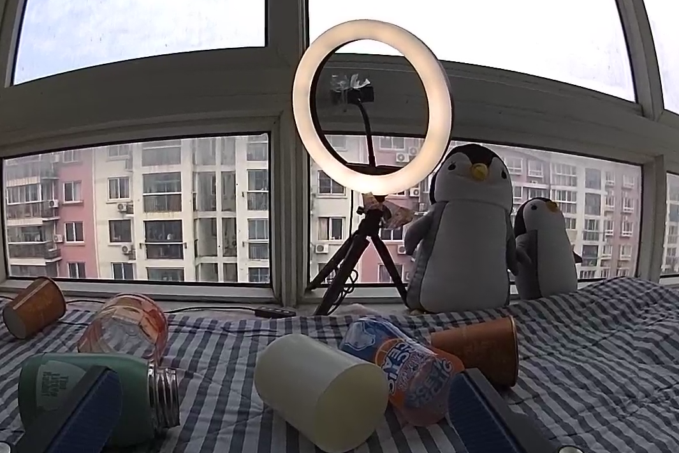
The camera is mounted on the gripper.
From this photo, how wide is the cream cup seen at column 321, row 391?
About 6.7 centimetres.
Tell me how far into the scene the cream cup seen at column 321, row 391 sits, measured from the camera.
24.8 centimetres from the camera.
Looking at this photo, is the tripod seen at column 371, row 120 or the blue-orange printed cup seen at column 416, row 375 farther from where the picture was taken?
the tripod
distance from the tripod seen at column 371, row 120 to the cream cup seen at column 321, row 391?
roughly 47.3 centimetres
